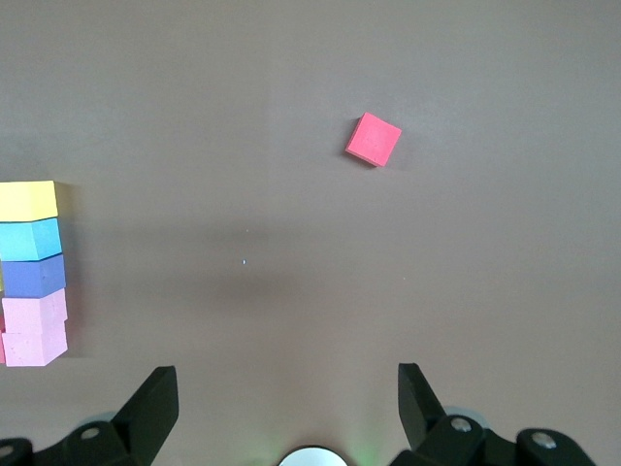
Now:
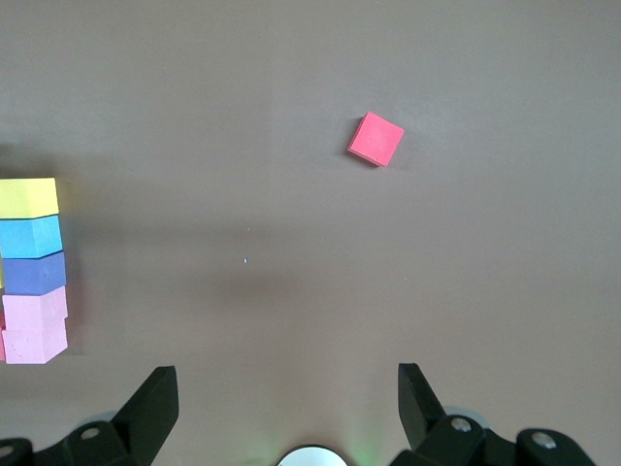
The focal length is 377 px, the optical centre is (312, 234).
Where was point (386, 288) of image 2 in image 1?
[385, 289]
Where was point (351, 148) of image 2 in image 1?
[349, 148]
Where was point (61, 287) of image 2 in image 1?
[61, 290]
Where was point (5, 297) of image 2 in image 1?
[4, 300]
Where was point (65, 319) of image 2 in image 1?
[65, 322]
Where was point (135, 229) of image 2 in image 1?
[134, 231]
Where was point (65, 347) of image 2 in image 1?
[65, 349]
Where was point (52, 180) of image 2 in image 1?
[51, 182]
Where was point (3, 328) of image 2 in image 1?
[3, 331]
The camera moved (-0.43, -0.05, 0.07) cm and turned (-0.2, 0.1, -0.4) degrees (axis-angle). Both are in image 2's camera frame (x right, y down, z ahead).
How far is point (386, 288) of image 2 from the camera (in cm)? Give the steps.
In image 1: (385, 289)
Lens distortion: small
Corrected for the turn = (385, 289) rotated by (0.2, -0.1, 0.4) degrees = (384, 288)
Parallax in x = 384 - 386 = -2 px, too small to triangulate
Estimated depth ≈ 65.3 cm
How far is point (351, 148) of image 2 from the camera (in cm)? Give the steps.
In image 1: (349, 148)
Lens distortion: small
Corrected for the turn = (349, 148) rotated by (0.2, -0.1, 0.4) degrees = (349, 147)
Parallax in x = 349 - 351 = -2 px, too small to triangulate
Estimated depth ≈ 55.8 cm
